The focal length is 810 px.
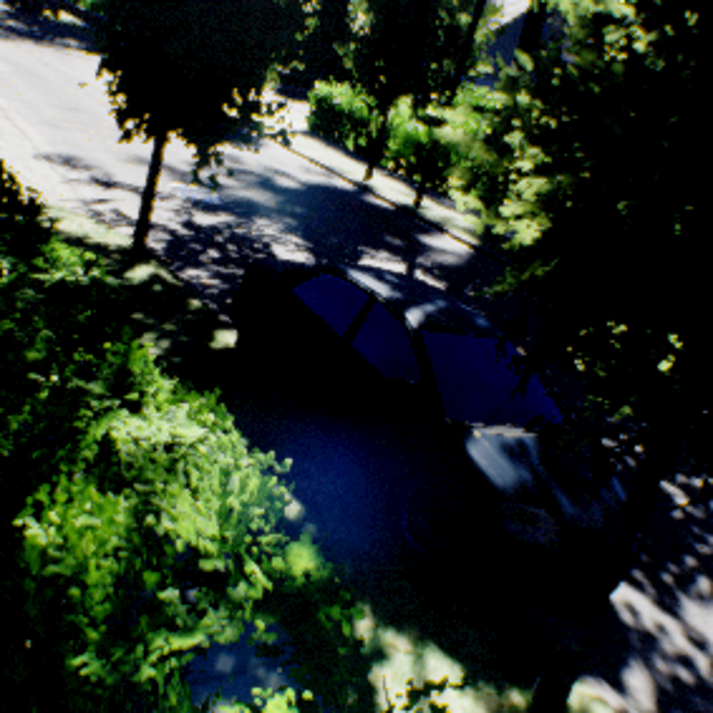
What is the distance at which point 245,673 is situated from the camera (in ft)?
16.5

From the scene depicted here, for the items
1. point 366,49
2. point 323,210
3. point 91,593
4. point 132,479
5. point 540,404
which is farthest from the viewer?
point 366,49

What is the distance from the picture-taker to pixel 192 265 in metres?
12.2

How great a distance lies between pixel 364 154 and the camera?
27.3 meters

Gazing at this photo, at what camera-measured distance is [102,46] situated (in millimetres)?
10428

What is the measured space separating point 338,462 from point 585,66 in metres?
4.79

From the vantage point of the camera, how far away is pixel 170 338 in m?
9.19

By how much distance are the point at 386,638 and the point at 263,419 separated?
294cm

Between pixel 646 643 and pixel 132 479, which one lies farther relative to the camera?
pixel 646 643

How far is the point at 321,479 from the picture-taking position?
7369 mm

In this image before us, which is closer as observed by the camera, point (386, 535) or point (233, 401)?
point (386, 535)

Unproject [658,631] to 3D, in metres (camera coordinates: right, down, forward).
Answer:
(2.48, 2.26, 7.03)

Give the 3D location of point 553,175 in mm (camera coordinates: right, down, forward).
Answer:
(1018, -964, 4290)

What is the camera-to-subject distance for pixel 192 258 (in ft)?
40.9

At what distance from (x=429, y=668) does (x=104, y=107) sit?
2125 centimetres

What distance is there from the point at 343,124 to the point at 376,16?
26.2 feet

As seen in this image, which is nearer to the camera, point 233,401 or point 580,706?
point 580,706

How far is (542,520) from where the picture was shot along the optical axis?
622 centimetres

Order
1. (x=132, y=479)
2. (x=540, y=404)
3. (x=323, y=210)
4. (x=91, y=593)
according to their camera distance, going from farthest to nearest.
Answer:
(x=323, y=210) → (x=540, y=404) → (x=132, y=479) → (x=91, y=593)

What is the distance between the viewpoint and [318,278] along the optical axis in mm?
8220

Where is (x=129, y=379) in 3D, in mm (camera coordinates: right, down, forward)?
(-1328, 124, 4600)

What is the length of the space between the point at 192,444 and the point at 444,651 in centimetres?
261

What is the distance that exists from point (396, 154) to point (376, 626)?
71.6 ft
